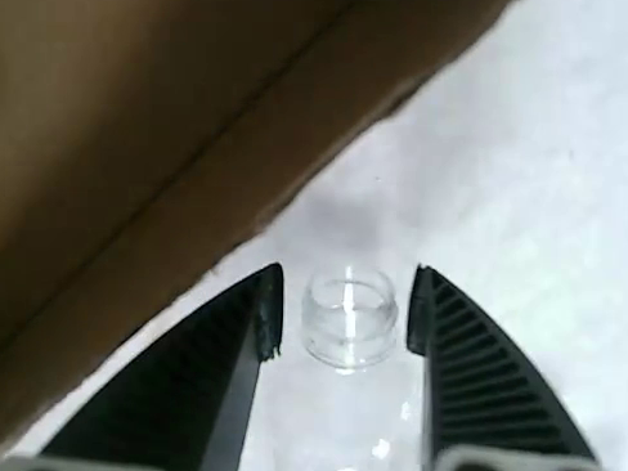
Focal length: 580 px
From the lens, the point at (x=573, y=17) is about eleven centimetres away.
distance from the point at (x=57, y=147) to the point at (x=146, y=429) is roughly six centimetres
The point at (x=529, y=133) appears at a camera distance of twelve centimetres.
In this image, the depth of the point at (x=146, y=429) is roughly nine centimetres.
The camera's distance to the point at (x=1, y=102) comes out to twelve centimetres.
The estimated distance from the point at (x=121, y=144) to the point at (x=529, y=133) is eight centimetres.
